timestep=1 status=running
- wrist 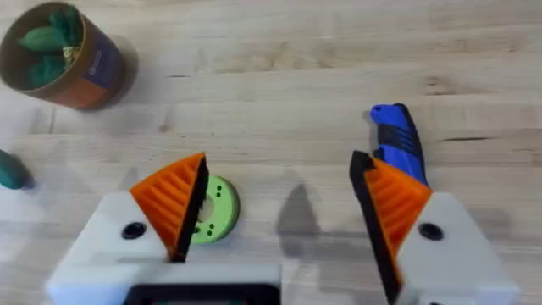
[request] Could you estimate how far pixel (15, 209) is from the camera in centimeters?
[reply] 47.4 centimeters
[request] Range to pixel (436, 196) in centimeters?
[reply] 13.3 centimeters
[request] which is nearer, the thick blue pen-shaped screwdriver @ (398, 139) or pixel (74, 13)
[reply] the thick blue pen-shaped screwdriver @ (398, 139)
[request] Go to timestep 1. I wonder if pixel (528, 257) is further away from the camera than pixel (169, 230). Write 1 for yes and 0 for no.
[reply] 1
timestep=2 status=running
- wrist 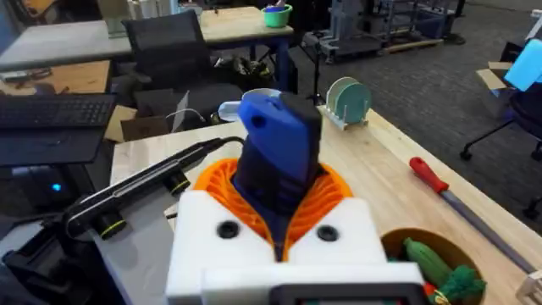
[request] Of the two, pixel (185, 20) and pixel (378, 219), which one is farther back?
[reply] pixel (185, 20)
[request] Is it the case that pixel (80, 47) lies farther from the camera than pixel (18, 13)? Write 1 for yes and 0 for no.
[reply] 0
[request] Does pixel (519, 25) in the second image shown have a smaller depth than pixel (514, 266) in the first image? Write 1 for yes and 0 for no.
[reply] 0
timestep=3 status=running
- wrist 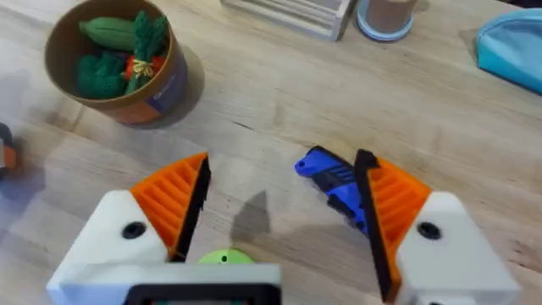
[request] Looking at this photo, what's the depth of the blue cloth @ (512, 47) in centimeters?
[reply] 38.9 centimeters
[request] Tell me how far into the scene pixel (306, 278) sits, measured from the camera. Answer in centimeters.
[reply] 35.5 centimeters
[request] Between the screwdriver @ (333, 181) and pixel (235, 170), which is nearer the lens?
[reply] the screwdriver @ (333, 181)
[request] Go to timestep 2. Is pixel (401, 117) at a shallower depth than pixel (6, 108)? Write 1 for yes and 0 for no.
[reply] 0
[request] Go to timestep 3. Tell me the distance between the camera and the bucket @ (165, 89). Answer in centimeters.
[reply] 35.1 centimeters
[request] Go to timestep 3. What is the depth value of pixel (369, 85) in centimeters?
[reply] 42.2 centimeters
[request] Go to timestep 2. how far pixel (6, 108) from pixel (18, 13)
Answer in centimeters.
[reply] 227.3 centimeters
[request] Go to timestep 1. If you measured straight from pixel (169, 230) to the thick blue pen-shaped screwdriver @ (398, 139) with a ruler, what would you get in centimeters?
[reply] 29.7 centimeters
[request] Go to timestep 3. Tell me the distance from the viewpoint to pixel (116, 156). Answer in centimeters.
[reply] 40.1 centimeters
